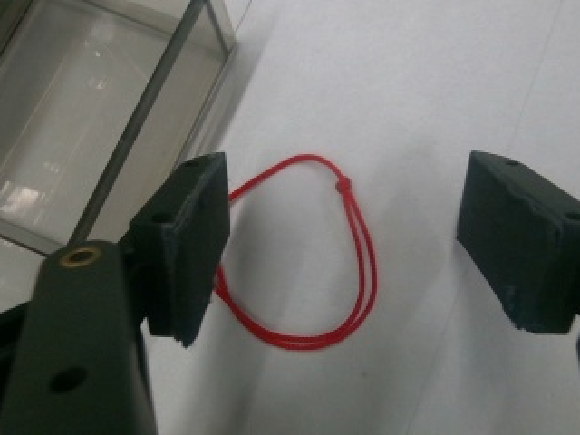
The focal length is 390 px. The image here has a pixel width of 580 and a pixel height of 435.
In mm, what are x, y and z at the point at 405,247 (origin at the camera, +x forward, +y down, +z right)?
(110, 9, 33)

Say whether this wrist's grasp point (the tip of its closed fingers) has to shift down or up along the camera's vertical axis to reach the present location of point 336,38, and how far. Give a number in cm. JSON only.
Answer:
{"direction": "up", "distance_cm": 5.1}

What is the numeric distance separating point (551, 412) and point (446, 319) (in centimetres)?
3.6

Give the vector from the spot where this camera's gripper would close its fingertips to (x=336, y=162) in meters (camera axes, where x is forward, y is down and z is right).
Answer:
(0.009, -0.012, 0.001)

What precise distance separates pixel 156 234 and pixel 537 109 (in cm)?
11.2

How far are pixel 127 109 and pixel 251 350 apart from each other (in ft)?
0.27

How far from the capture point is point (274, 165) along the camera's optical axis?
0.385ft

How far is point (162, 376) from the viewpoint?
111 mm

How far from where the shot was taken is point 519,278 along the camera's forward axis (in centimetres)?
7.3

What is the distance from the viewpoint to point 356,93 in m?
0.12

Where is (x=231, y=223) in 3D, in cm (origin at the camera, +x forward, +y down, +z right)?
(10.5, 0.2, -1.5)

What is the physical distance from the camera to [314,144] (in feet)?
0.38

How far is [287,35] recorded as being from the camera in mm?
124

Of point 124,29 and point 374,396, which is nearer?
point 374,396

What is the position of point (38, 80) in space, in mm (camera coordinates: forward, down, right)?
(129, -43, -78)

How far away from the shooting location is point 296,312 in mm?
110

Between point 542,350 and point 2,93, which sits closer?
point 542,350

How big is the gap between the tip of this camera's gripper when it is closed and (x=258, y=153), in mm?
29

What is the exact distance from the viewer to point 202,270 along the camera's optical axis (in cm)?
8.2

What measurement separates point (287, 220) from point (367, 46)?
60 mm

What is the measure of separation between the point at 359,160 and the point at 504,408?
79 mm

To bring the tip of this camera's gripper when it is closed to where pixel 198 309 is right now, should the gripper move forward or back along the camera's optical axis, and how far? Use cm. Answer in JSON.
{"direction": "back", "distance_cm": 2.6}

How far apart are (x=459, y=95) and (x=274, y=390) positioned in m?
0.10

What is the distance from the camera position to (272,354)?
0.357 ft
